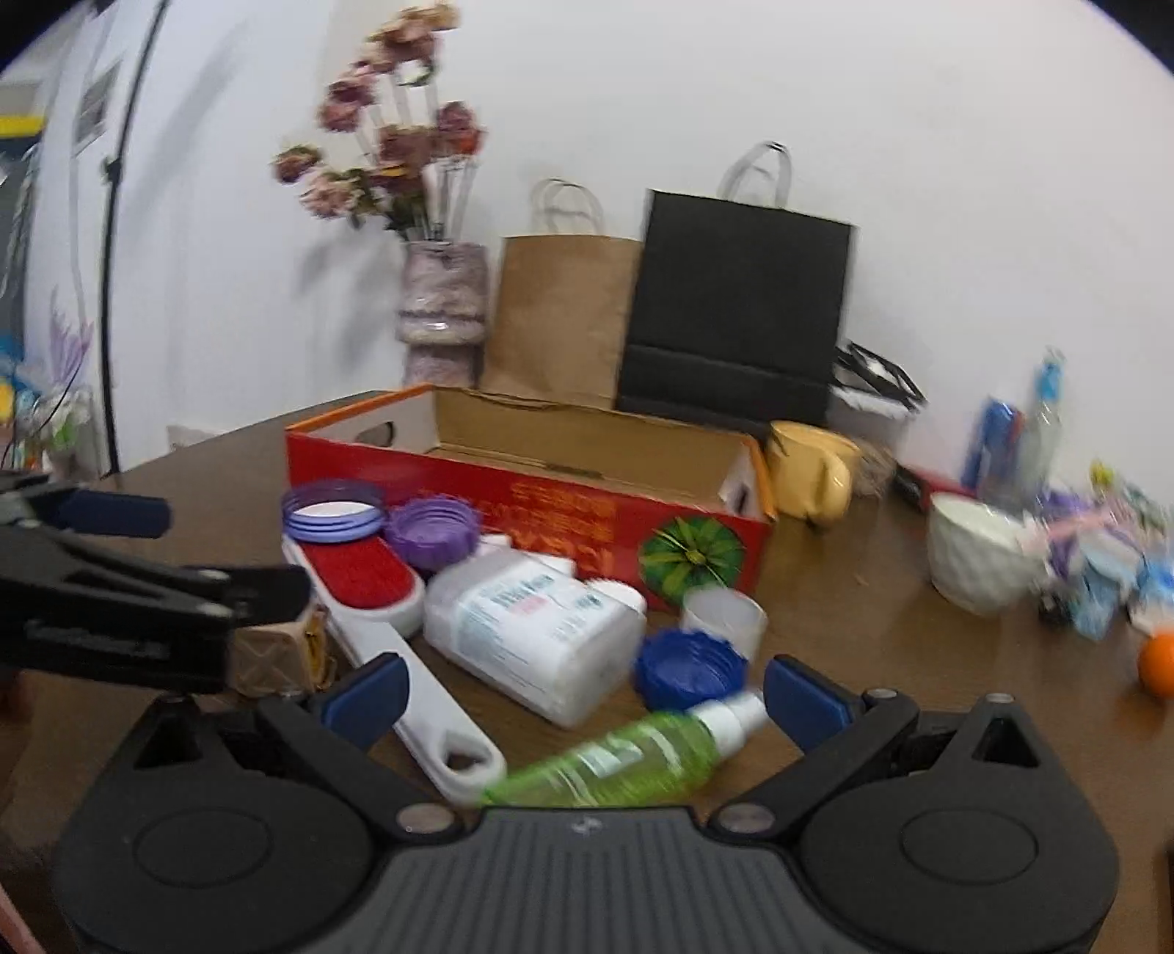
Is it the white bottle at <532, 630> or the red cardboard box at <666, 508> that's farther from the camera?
The red cardboard box
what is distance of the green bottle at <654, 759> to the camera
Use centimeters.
18 cm
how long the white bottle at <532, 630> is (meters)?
0.10 m
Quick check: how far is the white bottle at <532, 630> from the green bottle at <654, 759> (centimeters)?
7 cm
